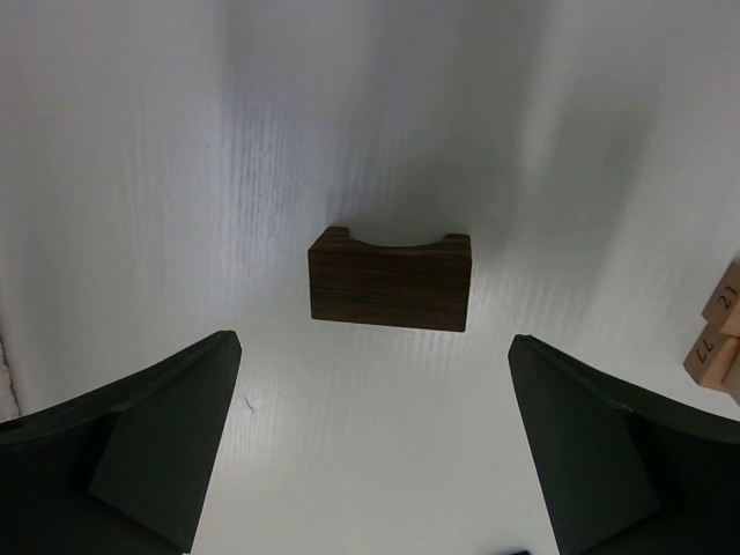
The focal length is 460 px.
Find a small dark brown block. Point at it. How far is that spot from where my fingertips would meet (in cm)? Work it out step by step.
Where the fingertips would meet: pixel (369, 349), depth ≈ 14.9 cm
Small dark brown block: pixel (363, 283), depth ≈ 16.7 cm
Ahead = object depth − fingertip depth = 16.7 − 14.9 = 1.8 cm
Right of the fingertips ≈ -0.3 cm
Down from the fingertips ≈ -2.1 cm
Straight-line distance = √(ahead² + right² + down²) = √(1.8² + (-0.3)² + (-2.1)²) = 2.8 cm
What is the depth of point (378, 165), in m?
0.18
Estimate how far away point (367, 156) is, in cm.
17.7
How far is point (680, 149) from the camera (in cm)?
15.9
